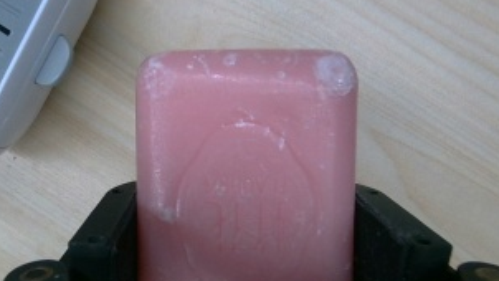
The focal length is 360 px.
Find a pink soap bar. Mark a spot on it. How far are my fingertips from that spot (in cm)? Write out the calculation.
Where the fingertips would meet: at (237, 205), depth ≈ 11.2 cm
Pink soap bar: at (247, 111), depth ≈ 7.9 cm
Forward = object depth − fingertip depth = 7.9 − 11.2 = -3.3 cm
Right of the fingertips ≈ -0.1 cm
Down from the fingertips ≈ -2.3 cm
Total distance = √(forward² + right² + down²) = √((-3.3)² + (-0.1)² + (-2.3)²) = 4.0 cm
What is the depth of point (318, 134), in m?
0.079
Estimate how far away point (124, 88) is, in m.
0.176
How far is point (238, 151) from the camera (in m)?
0.080
